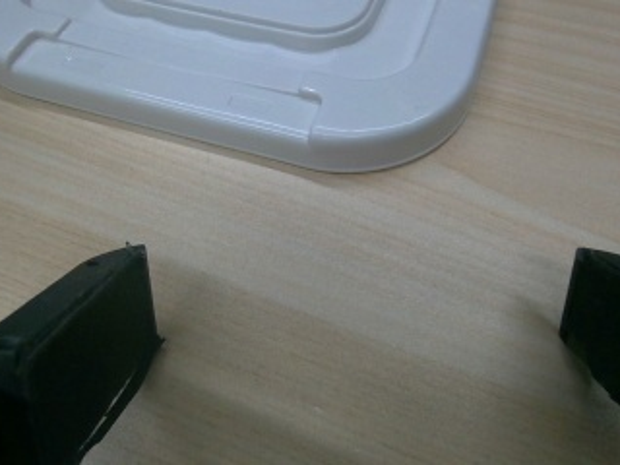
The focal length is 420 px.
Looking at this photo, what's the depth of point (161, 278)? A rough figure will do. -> 10 cm
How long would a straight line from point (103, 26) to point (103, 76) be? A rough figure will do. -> 2 cm
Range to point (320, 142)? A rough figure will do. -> 11 cm
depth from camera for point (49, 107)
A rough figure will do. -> 13 cm
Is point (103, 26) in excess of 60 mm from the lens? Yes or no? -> Yes
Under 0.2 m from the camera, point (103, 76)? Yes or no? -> Yes
